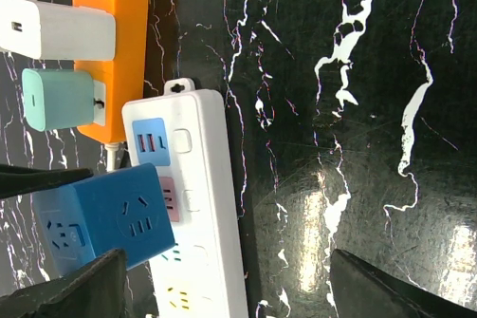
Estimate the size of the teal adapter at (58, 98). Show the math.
Actual size ≈ 4.9 cm
Edges: (24, 100), (93, 96)
Apparent size = √((93 − 24)² + (100 − 96)²) = 69 px
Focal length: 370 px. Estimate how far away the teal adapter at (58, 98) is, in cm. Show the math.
Distance from the camera = focal length × actual size / apparent size = 370 × 4.9 / 69 = 26.3 cm
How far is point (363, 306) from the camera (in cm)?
11.0
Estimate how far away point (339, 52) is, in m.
0.204
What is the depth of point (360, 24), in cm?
19.4
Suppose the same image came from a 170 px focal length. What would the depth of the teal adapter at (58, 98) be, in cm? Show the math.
Distance from the camera = focal length × actual size / apparent size = 170 × 4.9 / 69 = 12.1 cm
